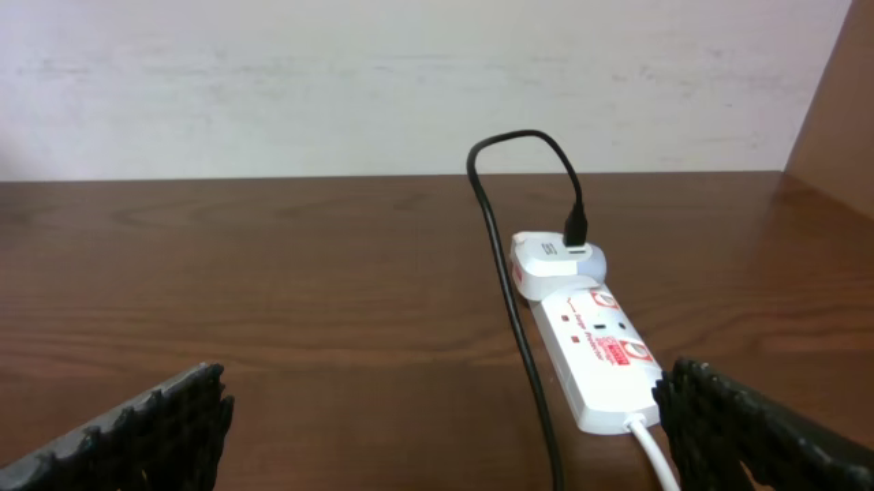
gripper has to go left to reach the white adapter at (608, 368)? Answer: no
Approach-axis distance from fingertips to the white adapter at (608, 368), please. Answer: That'd be 0.154 meters.
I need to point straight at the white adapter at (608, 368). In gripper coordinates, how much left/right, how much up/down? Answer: Shift 0.112 meters to the right and 0.120 meters down.
